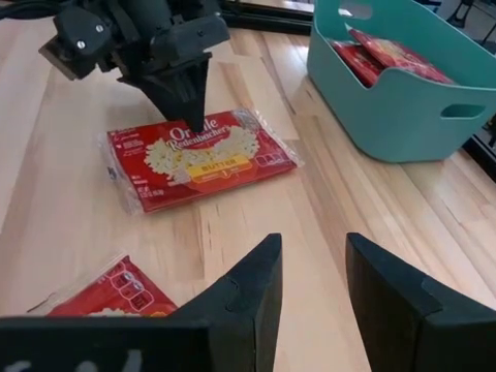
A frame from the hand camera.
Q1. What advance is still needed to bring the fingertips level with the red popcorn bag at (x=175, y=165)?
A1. 198 millimeters

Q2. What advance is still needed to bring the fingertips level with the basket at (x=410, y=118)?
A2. 262 millimeters

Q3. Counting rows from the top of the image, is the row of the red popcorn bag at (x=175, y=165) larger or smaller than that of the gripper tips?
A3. Smaller

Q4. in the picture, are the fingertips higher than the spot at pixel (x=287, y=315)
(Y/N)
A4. Y

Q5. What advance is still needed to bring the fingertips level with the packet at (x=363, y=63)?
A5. 370 millimeters

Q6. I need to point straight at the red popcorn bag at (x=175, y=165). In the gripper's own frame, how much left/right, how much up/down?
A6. Left by 112 millimeters and down by 33 millimeters

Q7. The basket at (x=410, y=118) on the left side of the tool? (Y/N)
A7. N

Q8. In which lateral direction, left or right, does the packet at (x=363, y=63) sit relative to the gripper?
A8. Right

